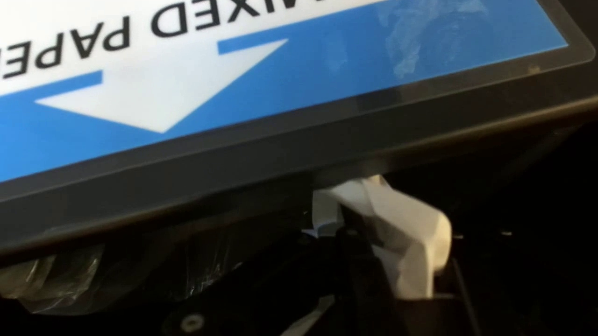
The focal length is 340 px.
Measured from the camera, point (265, 19) is 13.5 cm away.
From where the picture was taken, the held paper at (413, 242) is about 11.0 cm away.
The camera's distance to point (92, 87) comes out to 13.1 cm.
A string stretched from point (265, 19) to the held paper at (413, 242) would measure 10.0 cm.
The estimated depth of point (428, 90) from the camera is 11.7 cm.
